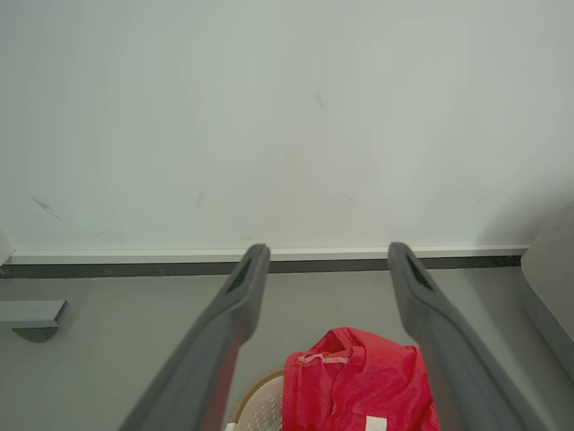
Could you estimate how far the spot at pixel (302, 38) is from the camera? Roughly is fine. 39 centimeters
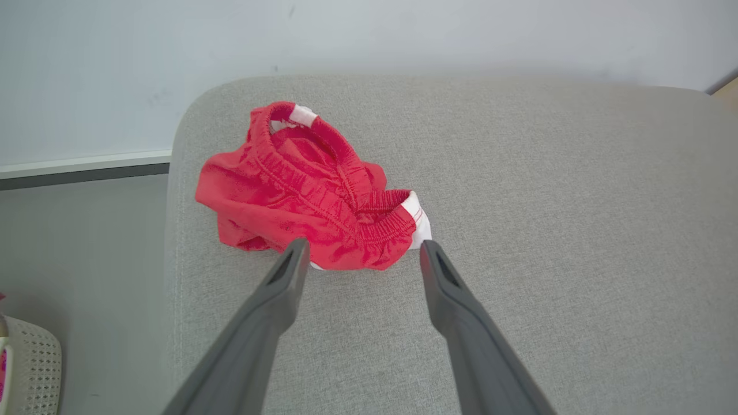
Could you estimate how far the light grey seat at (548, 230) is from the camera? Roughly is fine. 27 centimeters
